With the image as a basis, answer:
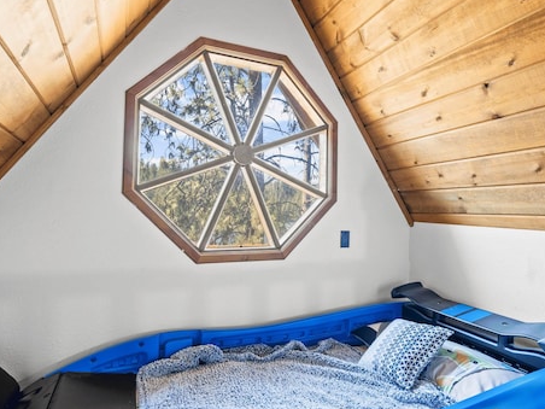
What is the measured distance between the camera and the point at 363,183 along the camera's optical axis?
2.80 m

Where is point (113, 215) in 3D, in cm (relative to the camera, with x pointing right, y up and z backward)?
(-82, -6, -219)

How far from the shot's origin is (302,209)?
2.75 m

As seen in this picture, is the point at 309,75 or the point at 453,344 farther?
the point at 309,75

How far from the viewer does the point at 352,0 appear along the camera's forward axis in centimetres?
213

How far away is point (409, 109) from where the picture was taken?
89.2 inches

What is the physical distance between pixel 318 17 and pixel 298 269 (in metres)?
1.58

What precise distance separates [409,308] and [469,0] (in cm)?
187

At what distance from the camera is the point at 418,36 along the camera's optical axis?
1896mm

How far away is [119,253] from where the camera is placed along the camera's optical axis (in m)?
2.20

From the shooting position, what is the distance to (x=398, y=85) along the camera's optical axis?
87.0 inches

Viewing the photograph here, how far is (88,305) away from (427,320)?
197 cm

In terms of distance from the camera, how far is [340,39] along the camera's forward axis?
2.42 meters

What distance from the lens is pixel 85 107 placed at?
2138 millimetres

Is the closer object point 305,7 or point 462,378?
point 462,378

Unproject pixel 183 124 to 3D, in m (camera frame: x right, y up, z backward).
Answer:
(-0.51, 0.46, -2.41)

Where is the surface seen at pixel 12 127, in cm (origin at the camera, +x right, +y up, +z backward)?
(-104, 31, -172)

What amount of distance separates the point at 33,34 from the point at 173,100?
1.20 meters

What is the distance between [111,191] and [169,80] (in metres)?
0.72

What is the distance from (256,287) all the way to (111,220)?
906 mm

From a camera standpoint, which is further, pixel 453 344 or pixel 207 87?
pixel 207 87
